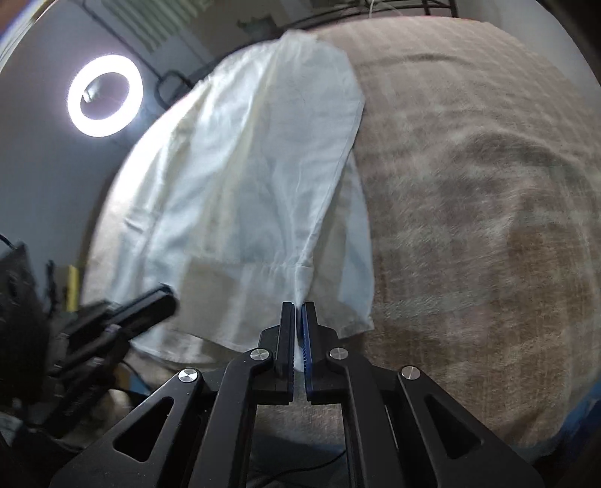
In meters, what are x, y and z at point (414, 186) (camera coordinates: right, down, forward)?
(0.078, -0.042, 0.133)

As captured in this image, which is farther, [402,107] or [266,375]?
[402,107]

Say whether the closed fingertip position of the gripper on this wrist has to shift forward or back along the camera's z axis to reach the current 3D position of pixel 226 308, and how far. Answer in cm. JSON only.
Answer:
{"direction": "forward", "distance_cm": 3.6}

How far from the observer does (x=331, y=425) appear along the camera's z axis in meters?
0.113

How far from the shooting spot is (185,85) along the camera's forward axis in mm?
991

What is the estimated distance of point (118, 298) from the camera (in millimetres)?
261

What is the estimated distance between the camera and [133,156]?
540mm

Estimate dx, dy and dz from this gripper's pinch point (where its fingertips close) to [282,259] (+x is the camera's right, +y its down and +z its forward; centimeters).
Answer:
(-1.0, -3.0, 2.8)

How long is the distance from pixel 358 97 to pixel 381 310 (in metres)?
0.192

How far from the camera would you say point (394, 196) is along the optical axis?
0.137m

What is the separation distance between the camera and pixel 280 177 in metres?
0.178

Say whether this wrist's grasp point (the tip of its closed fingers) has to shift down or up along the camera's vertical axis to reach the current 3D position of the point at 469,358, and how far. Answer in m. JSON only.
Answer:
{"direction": "down", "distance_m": 0.021}

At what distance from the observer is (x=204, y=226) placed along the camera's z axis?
0.653ft

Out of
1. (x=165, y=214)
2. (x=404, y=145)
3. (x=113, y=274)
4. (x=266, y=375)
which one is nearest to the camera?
(x=266, y=375)

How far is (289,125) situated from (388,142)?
0.095 m

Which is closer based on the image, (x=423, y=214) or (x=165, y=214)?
(x=423, y=214)

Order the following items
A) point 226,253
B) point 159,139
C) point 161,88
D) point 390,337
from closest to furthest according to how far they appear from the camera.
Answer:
1. point 390,337
2. point 226,253
3. point 159,139
4. point 161,88

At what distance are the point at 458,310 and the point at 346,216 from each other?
3.57 inches

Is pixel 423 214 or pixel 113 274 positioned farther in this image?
pixel 113 274

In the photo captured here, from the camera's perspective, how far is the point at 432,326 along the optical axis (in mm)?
103

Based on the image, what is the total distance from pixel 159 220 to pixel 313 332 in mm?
252

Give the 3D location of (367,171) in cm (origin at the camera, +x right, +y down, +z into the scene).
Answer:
(5.1, -5.6, 15.2)

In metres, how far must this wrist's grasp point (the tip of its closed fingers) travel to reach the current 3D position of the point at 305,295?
0.015

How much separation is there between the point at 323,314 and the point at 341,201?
7.5 centimetres

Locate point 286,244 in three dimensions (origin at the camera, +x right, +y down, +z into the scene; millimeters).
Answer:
(-7, -4, 159)

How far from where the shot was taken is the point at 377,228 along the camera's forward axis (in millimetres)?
136

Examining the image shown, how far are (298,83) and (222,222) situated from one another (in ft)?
0.582
